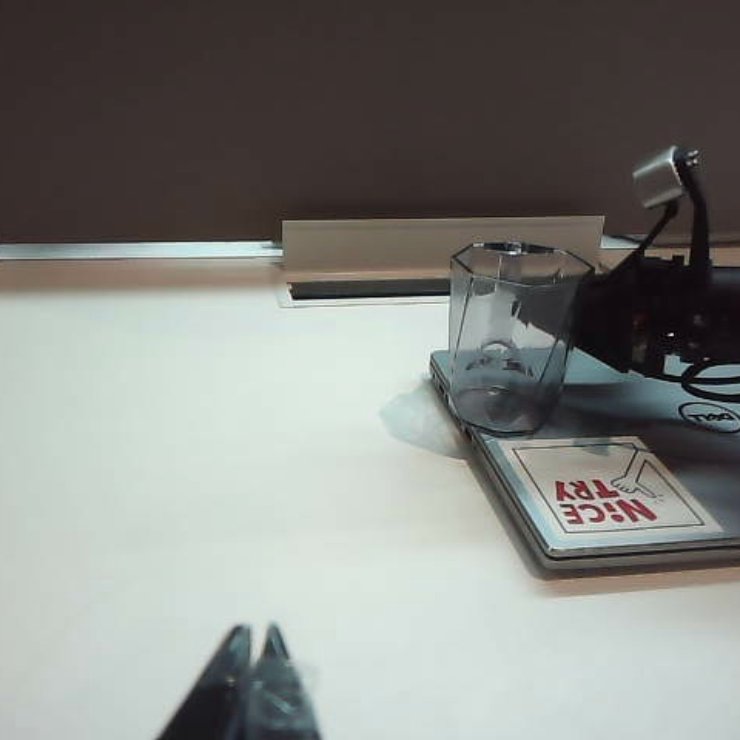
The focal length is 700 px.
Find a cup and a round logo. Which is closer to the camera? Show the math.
Cup: pixel (515, 289), depth ~ 41.0 cm
Round logo: pixel (714, 417), depth ~ 46.6 cm
Compare the depths: 41.0 < 46.6
Answer: cup
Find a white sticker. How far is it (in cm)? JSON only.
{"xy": [608, 484], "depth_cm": 39.6}
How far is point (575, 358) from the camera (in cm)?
54.2
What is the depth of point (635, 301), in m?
0.424
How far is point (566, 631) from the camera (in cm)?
32.7
